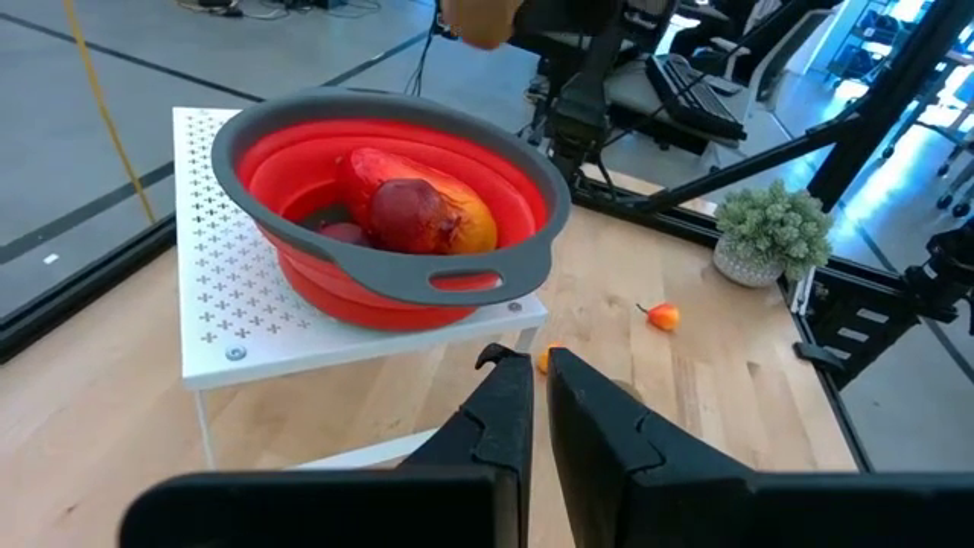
distance from camera to the spiky green plant?
[A] 619 mm
[B] 1234 mm
=> A
check: width of the spiky green plant < 200 mm?
[A] No
[B] Yes
=> B
